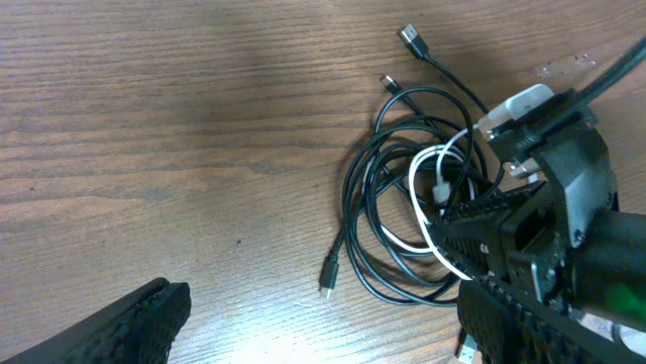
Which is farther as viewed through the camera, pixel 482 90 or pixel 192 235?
pixel 482 90

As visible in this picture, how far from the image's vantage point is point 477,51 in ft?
1.072

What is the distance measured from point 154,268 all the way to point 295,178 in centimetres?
12.0

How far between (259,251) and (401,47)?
22.4 cm

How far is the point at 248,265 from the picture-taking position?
0.245 metres

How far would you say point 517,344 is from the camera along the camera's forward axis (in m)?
0.071

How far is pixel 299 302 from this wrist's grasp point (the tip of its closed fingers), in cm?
16.5

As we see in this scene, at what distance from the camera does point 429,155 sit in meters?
0.282

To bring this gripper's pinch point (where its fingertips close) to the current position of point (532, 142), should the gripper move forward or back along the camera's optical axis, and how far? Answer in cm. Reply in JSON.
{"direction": "forward", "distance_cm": 6.3}

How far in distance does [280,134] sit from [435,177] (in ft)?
0.456

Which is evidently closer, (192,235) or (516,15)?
(192,235)

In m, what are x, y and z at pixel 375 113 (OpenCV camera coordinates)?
(0.044, -0.061, 0.289)

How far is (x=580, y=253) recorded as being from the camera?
0.513 ft

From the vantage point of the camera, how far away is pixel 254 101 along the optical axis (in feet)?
0.873

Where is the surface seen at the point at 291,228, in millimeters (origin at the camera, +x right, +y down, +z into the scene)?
(-27, 35, 256)

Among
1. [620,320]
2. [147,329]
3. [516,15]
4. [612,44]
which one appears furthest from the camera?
[612,44]

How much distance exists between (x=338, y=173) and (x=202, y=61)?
0.466 feet

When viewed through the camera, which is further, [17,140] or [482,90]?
[482,90]

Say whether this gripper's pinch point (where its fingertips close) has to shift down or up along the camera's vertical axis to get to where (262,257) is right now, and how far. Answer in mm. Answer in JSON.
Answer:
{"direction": "down", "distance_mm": 22}

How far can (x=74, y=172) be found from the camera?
0.749ft

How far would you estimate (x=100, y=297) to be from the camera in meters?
0.220

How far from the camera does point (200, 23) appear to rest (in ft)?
0.874

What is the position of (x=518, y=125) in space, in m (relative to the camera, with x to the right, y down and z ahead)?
(0.096, -0.028, 0.162)

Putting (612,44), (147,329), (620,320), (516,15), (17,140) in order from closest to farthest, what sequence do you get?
(147,329)
(620,320)
(17,140)
(516,15)
(612,44)

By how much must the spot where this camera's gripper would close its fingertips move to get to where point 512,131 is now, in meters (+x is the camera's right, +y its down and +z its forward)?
(0.095, -0.059, 0.069)

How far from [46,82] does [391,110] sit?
10.48 inches

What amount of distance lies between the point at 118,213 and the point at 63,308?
6.9 cm
